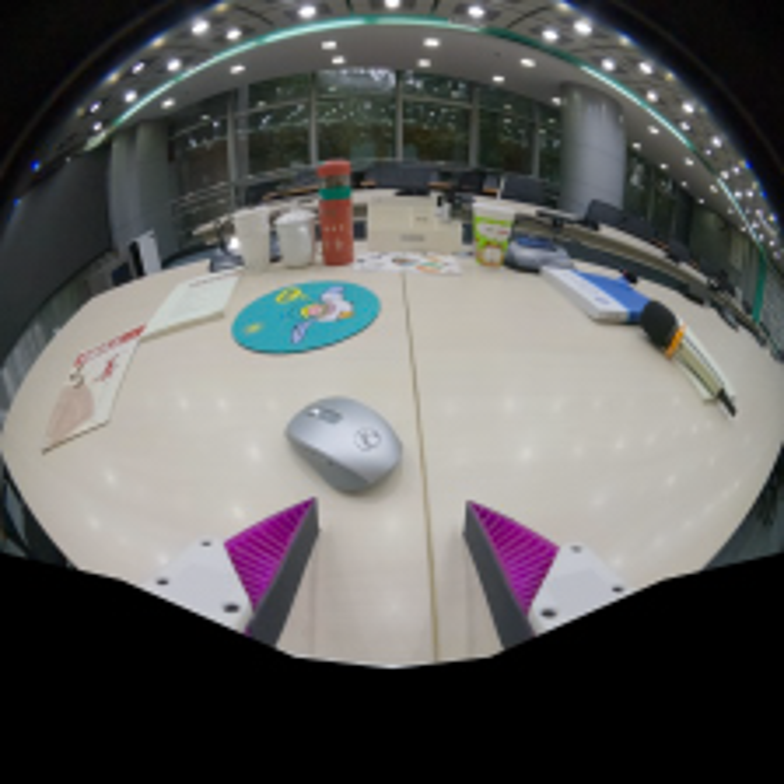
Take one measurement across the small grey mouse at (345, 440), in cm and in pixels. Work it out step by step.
True size ≈ 6.0 cm
Edge pixels: (316, 470), (373, 413)
Size in pixels = √((373 − 316)² + (470 − 413)²) = 81 px
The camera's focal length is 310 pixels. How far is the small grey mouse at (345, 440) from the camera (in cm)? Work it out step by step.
Distance = focal length × true size ÷ size in pixels = 310 × 6.0 ÷ 81 = 23.0 cm
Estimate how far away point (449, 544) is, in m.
0.185
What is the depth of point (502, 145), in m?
3.883
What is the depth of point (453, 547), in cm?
18.3
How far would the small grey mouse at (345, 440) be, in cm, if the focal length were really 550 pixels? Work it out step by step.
Distance = focal length × true size ÷ size in pixels = 550 × 6.0 ÷ 81 = 40.7 cm
